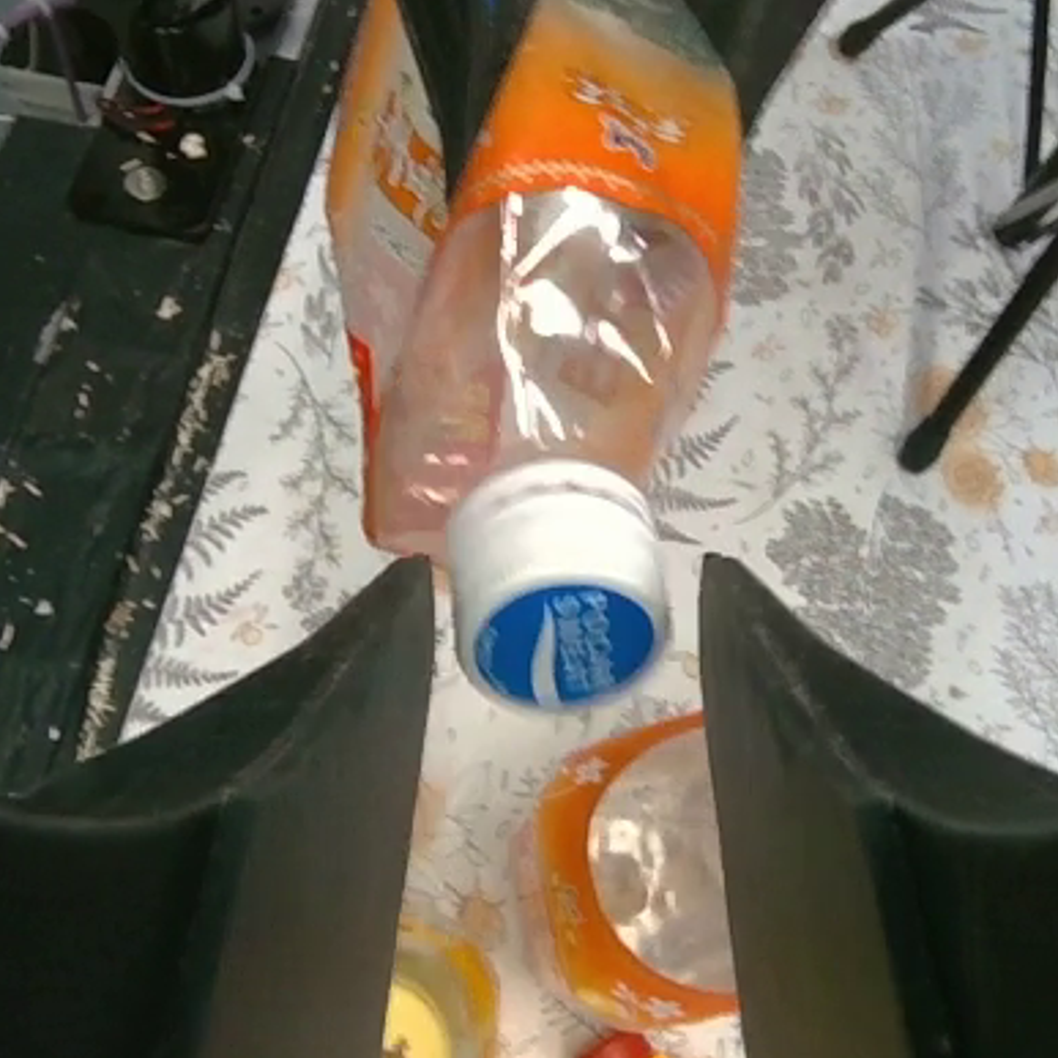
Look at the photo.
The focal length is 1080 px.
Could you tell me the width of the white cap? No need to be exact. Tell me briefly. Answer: Maybe 3 cm.
